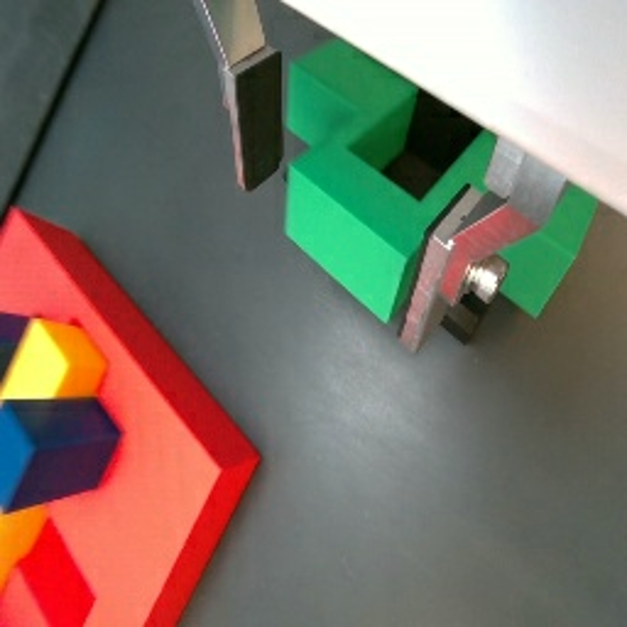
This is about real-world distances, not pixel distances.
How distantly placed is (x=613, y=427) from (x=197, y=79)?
0.332 meters

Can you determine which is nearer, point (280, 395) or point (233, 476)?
point (233, 476)

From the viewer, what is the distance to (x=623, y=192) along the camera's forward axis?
0.196ft

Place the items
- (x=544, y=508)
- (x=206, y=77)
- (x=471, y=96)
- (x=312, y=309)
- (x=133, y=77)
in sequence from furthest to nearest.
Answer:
1. (x=133, y=77)
2. (x=206, y=77)
3. (x=312, y=309)
4. (x=544, y=508)
5. (x=471, y=96)

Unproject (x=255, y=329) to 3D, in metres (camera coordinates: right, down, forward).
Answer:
(-0.035, 0.007, 0.270)

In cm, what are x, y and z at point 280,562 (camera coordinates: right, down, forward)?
(-1.7, 11.9, 24.6)

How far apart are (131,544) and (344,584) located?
0.128 meters

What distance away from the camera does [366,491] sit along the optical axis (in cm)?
23.3

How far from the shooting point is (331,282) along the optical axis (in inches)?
10.04

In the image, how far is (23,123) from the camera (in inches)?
13.94

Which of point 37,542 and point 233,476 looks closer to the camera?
point 233,476

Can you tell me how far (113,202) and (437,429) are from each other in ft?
0.955

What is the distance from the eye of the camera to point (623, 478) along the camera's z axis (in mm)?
192

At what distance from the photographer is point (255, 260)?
0.905 ft

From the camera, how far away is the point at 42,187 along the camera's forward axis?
361mm

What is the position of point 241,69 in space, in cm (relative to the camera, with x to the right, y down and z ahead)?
(-2.5, -7.1, 14.6)

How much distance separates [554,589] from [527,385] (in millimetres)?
78

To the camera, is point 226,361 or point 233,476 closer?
point 233,476

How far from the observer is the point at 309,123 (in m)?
0.223

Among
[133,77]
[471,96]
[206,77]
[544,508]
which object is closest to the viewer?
[471,96]

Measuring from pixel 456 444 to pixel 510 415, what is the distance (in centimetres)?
3.2

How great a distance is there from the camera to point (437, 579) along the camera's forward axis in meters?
0.215
